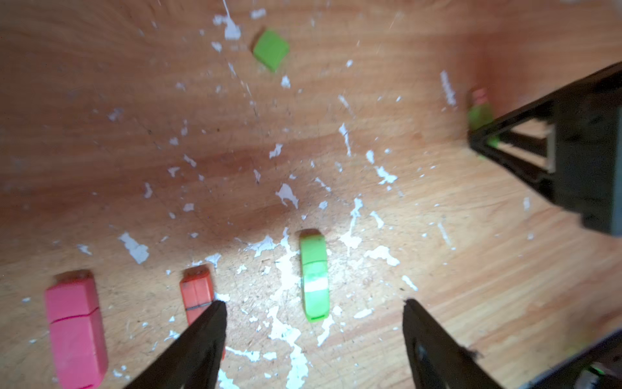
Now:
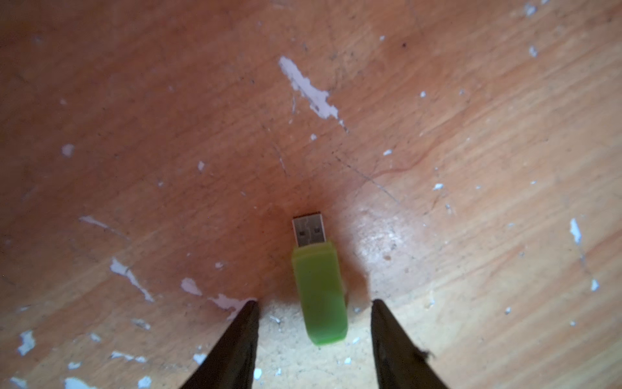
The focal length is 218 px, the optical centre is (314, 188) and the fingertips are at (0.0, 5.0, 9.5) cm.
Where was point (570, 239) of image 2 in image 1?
[523, 207]
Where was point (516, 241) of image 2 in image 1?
[496, 201]
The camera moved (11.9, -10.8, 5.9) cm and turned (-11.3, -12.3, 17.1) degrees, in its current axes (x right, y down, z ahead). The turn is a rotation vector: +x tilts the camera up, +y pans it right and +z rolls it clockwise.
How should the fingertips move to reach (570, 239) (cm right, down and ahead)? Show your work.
Same point in image 1: (523, 207)
Lens distortion: small
Without the rotation = (523, 207) rotated by (11.3, 12.3, -17.1) degrees = (637, 71)
Shift in y = 71 − 239 = -168 px
Pixels from centre = 71 − 188 = -117 px
Depth = (focal length × move down − pixels from centre × move ahead) / shift = (218 × (-10.8) − (-117) × 5.9) / (-168) = (-2354.4 − (-690.3)) / (-168) = -1664.1 / (-168) = 9.9 cm
Right of the camera = (x − centre x) × depth / focal length = (570 − 314) × 9.9 / 218 = 11.6 cm
Down from the camera = (y − centre y) × depth / focal length = (239 − 188) × 9.9 / 218 = 2.3 cm
From the fingertips = (right, down, depth) − fingertips = (11.6, 2.3, 9.9) − (0.0, 5.0, 9.5) = (11.6, -2.7, 0.4) cm
Between the fingers? no
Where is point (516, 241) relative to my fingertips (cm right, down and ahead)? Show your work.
Same point in image 1: (496, 201)
Lens distortion: small
Without the rotation = (496, 201) rotated by (11.3, 12.3, -17.1) degrees = (591, 77)
Shift in y = 77 − 241 = -164 px
Pixels from centre = 77 − 188 = -111 px
Depth = (focal length × move down − pixels from centre × move ahead) / shift = (218 × (-10.8) − (-111) × 5.9) / (-164) = (-2354.4 − (-654.9)) / (-164) = -1699.5 / (-164) = 10.4 cm
Right of the camera = (x − centre x) × depth / focal length = (516 − 314) × 10.4 / 218 = 9.6 cm
Down from the camera = (y − centre y) × depth / focal length = (241 − 188) × 10.4 / 218 = 2.5 cm
From the fingertips = (right, down, depth) − fingertips = (9.6, 2.5, 10.4) − (0.0, 5.0, 9.5) = (9.6, -2.5, 0.9) cm
Between the fingers? no
